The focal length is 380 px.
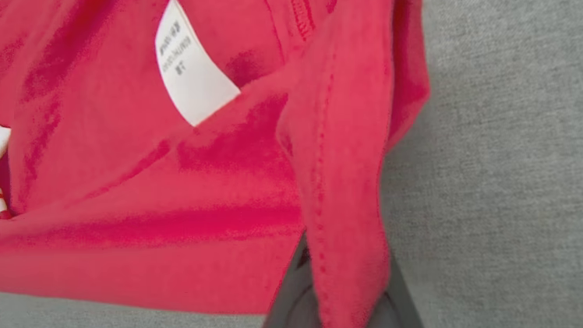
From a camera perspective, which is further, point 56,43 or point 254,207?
point 56,43

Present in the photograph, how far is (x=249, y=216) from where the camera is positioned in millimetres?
155

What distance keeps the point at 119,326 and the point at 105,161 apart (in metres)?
0.09

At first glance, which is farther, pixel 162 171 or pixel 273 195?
pixel 162 171

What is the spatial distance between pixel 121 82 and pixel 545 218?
0.668 ft

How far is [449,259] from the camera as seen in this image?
114 mm

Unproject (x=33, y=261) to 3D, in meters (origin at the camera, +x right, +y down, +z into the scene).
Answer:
(-0.136, 0.052, 0.217)

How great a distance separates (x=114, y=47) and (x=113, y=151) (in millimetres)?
59

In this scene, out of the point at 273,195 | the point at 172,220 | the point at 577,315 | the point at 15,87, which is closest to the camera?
the point at 577,315

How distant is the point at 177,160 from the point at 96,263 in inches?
2.74

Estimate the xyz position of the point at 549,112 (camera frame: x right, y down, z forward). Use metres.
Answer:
(0.075, -0.015, 0.105)

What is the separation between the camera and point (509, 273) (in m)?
0.10

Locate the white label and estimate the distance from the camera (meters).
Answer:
(190,65), 0.175 meters

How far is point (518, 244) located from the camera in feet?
0.34

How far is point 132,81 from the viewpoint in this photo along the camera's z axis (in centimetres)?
21.0

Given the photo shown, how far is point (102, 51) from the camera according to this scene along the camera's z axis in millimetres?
228

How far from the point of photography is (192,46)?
0.569 ft

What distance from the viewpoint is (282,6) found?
154 mm
